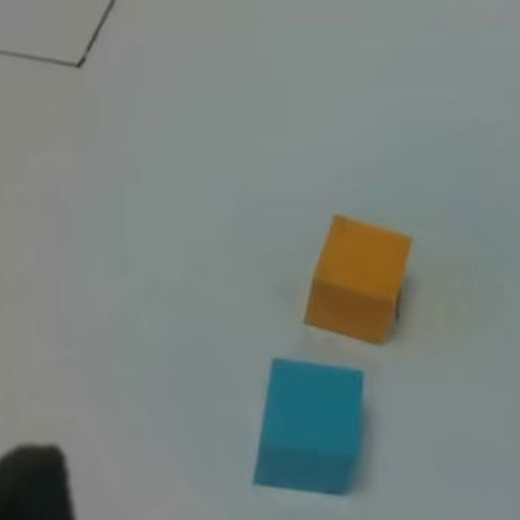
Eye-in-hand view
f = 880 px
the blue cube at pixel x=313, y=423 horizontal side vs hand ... left
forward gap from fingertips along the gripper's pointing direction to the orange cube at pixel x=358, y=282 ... 26.9cm
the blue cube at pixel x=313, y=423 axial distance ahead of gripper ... 20.5cm
